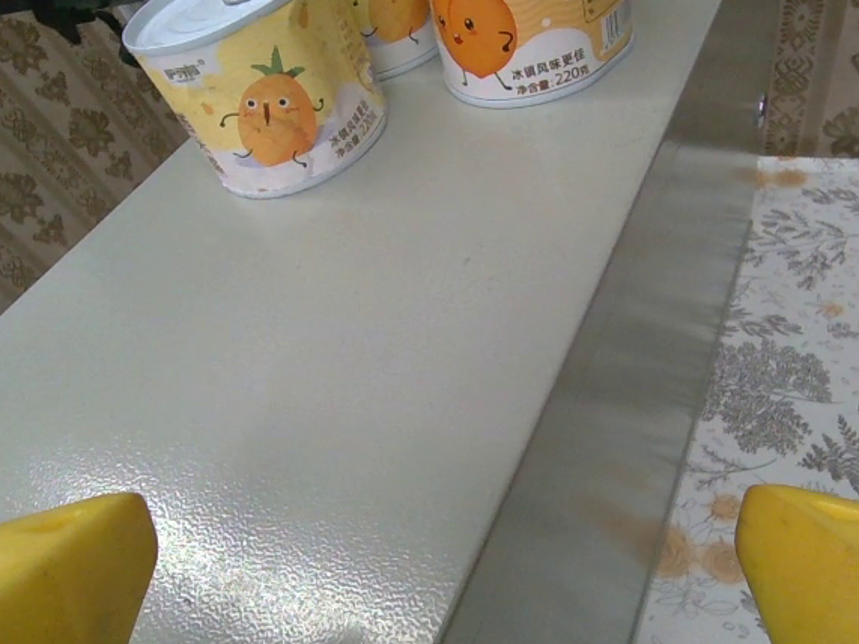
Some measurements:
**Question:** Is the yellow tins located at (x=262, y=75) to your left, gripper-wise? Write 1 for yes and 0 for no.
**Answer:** 1

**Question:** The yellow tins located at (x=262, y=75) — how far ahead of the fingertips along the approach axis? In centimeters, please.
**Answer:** 13 cm

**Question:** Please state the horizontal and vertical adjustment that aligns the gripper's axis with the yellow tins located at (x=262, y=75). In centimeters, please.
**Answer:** left: 6 cm and up: 6 cm

